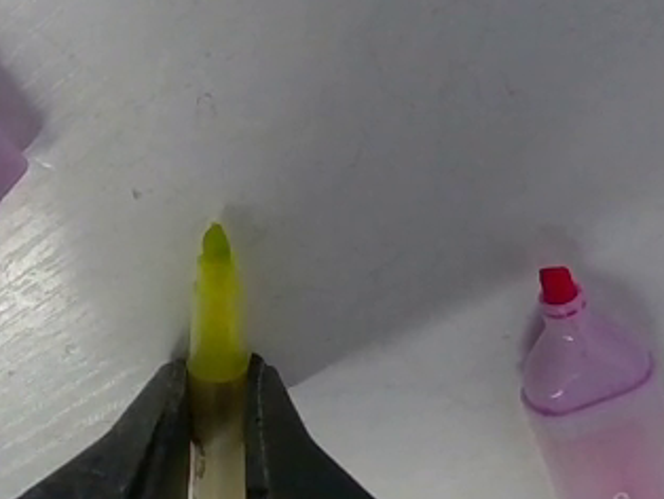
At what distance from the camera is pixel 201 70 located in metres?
0.121

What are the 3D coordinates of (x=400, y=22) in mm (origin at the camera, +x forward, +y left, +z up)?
(122, -10, 32)

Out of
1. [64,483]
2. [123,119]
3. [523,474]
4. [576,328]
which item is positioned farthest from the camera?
[523,474]

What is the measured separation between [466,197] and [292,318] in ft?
0.116

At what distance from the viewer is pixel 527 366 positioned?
152 millimetres

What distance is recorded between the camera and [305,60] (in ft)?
0.402

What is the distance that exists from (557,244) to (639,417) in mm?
35

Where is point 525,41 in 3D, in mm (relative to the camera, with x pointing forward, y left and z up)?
(126, -28, 30)

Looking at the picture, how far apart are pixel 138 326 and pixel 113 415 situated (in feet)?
0.067

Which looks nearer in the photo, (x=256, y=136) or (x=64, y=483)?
(x=64, y=483)

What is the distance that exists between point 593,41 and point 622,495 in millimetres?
85

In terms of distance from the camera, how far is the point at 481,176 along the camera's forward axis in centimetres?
13.6

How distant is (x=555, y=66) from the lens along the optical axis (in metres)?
0.129

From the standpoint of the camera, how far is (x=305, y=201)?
0.133 meters

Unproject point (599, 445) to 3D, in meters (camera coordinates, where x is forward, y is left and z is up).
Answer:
(0.152, -0.047, -0.035)

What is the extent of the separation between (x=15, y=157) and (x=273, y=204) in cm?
4.0

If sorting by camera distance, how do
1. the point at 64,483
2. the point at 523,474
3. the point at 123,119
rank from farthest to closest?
1. the point at 523,474
2. the point at 123,119
3. the point at 64,483

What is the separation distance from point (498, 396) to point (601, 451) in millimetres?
20

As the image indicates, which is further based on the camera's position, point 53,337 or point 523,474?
point 523,474

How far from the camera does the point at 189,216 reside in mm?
132

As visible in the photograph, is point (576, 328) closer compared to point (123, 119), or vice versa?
point (123, 119)

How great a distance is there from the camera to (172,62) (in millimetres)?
119

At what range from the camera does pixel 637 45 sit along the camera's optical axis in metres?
0.129
